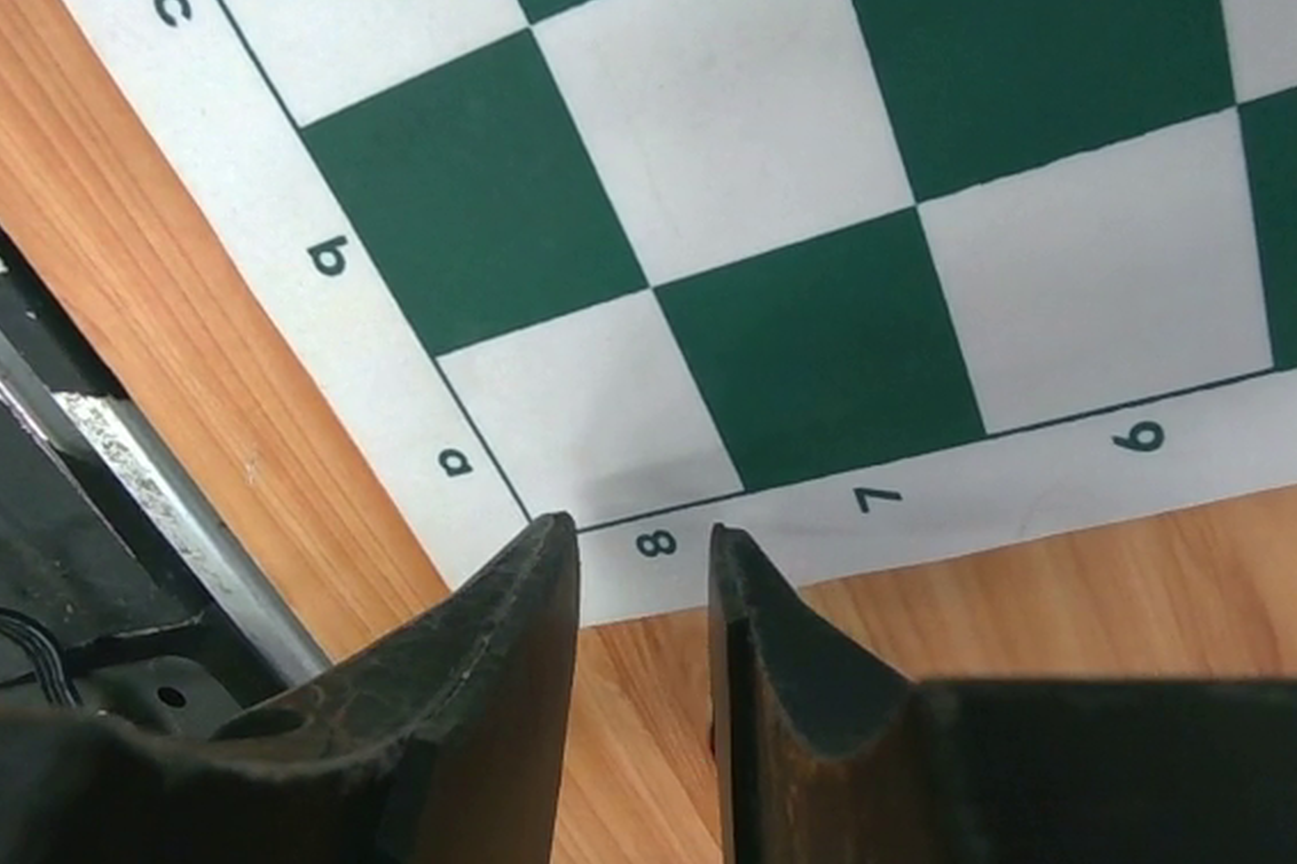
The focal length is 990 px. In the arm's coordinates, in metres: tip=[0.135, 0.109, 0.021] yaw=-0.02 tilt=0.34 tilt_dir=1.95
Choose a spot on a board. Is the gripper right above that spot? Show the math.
Board: at (899, 221)
Spot straight below the gripper: (650, 502)
Gap right in the image ≈ 0.034 m
Gap up in the image ≈ 0.049 m
Image right, in the arm's axes = (cos(yaw), sin(yaw)) = (cos(-0.02), sin(-0.02)) = (1.000, -0.020)
Image up, in the arm's axes = (-sin(yaw), cos(yaw)) = (0.020, 1.000)
Move = gap right · image right + gap up · image up = 0.034 · (1.000, -0.020) + 0.049 · (0.020, 1.000) = (0.035, 0.048) m
New position = tip + move = (0.135, 0.109) + (0.035, 0.048) = (0.170, 0.157) m
Length of the move = √(0.035² + 0.048²) = 0.059 m
Lined up (within 0.02 m)? 0.059 ≥ 0.02, so no
